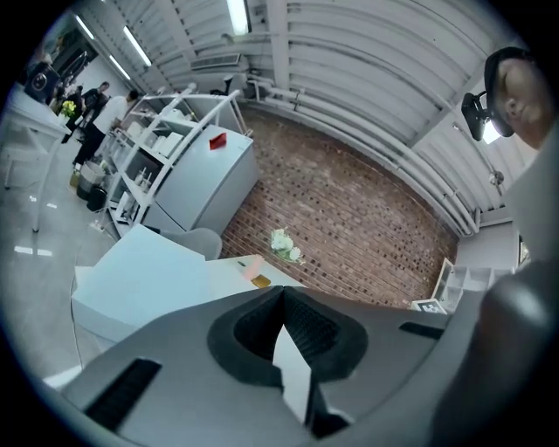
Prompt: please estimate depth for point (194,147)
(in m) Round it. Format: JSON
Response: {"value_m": 0.9}

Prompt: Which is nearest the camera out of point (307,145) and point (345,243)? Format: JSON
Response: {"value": "point (345,243)"}

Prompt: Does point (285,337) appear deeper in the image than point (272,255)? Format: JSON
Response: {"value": false}

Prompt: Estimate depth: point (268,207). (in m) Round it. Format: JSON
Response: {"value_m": 1.5}

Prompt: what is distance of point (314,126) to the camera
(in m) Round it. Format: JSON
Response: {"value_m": 1.6}

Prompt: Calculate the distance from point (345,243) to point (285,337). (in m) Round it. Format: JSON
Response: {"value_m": 1.2}

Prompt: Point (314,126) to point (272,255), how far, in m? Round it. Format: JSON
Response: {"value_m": 1.8}

